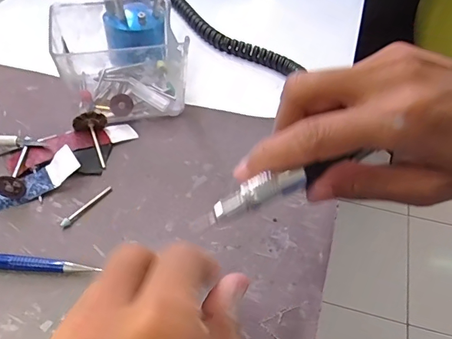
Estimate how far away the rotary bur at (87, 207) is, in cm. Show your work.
Endpoints: (61, 227), (111, 186)
Physical size ≈ 4.1 cm
Size in pixels = sqrt((111 - 61)^2 + (227 - 186)^2) = 65 px
Focal length ≈ 420 px
Depth = focal length * physical size / size in pixels = 420 * 4.1 / 65 = 26.5 cm
